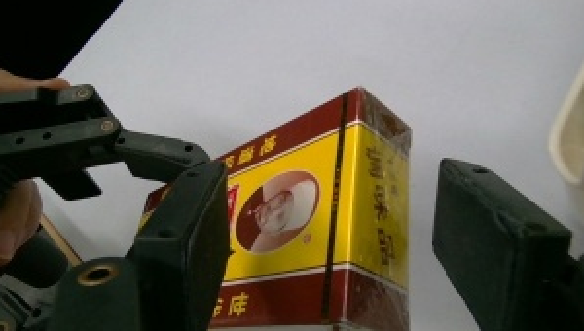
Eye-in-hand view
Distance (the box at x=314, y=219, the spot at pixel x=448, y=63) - 18.0cm
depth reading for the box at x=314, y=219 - 11.0cm
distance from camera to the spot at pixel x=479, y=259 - 8.0cm
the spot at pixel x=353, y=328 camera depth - 9.3cm
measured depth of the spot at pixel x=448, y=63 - 24.9cm
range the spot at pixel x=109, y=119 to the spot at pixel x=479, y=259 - 14.5cm
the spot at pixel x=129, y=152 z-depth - 16.6cm
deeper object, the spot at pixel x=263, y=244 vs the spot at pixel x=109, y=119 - the spot at pixel x=109, y=119
